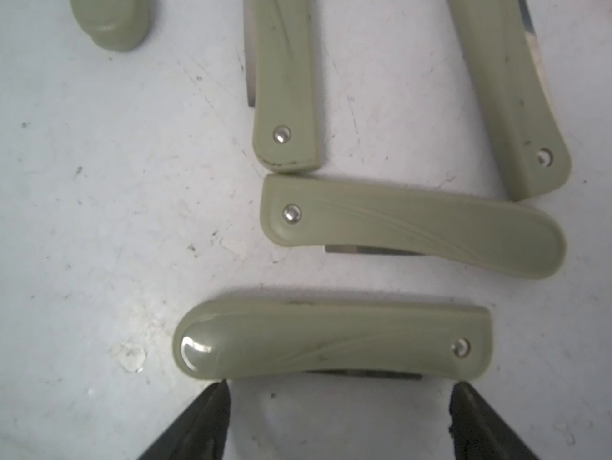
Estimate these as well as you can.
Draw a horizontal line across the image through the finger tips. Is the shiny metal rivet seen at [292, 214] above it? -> Yes.
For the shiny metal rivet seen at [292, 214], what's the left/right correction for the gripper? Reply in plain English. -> To be in line with the shiny metal rivet seen at [292, 214], the fingertips should slide 0.6 inches to the left.
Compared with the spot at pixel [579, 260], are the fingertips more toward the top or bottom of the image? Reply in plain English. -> The fingertips are nearer the bottom of the image than the spot at pixel [579, 260].
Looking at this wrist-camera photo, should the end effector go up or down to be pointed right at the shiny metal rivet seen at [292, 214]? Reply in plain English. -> In the wrist camera image, pointing straight at the shiny metal rivet seen at [292, 214] requires the gripper to move up.
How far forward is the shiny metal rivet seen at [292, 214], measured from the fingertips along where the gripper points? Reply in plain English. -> The shiny metal rivet seen at [292, 214] lies ahead of the gripper tips, along the gripper axis, by 1.0 inches.
